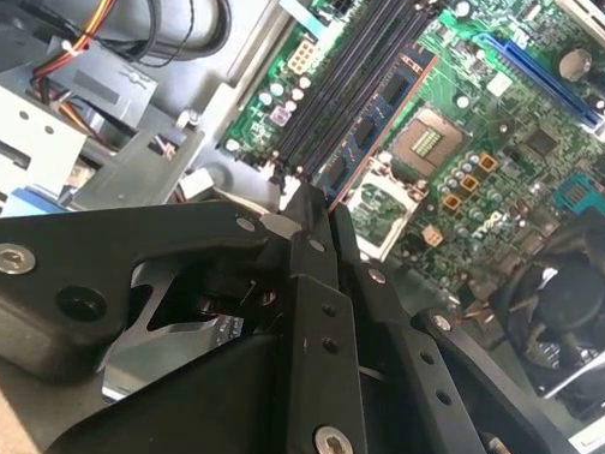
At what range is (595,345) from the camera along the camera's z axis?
0.25 meters

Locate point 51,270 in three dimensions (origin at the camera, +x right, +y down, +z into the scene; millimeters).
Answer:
(-38, 7, 72)

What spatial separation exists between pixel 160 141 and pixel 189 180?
3.8 centimetres

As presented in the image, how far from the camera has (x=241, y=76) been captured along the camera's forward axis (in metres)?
0.33

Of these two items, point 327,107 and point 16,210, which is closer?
point 16,210

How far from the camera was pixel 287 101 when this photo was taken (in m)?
0.32

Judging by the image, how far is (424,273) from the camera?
15.20 inches

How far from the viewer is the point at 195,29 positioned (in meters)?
0.31

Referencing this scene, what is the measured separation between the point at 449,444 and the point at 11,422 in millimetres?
61

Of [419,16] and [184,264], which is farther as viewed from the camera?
[419,16]

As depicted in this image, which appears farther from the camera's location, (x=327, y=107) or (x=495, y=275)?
(x=495, y=275)

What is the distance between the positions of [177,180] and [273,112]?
0.09m

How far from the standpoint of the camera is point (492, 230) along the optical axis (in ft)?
1.20

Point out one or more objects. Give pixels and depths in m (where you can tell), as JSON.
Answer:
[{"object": "ram", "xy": [385, 105]}, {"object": "fan", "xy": [573, 304], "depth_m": 0.275}]

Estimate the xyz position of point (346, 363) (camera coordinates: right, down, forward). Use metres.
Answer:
(0.007, 0.023, 0.079)

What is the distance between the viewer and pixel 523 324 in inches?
11.80

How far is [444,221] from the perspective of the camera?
1.190 feet

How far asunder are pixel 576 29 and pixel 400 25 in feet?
0.37
